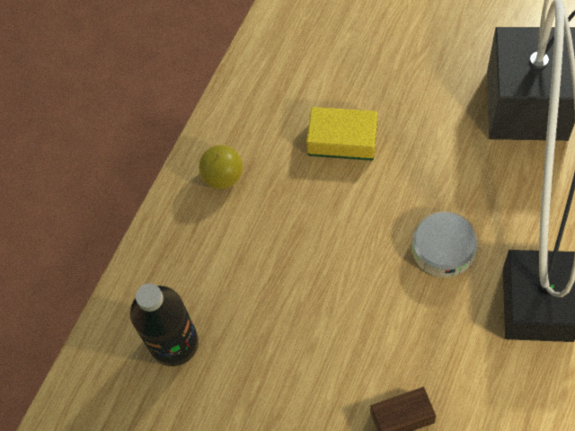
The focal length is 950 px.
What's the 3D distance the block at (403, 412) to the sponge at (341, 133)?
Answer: 0.40 m
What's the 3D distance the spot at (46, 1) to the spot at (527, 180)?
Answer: 1.81 m
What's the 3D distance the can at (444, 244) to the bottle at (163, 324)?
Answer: 0.38 m
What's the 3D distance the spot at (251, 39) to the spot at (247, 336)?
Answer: 0.48 m
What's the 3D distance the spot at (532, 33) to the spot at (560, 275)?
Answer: 0.34 m
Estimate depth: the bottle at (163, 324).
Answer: 1.13 m
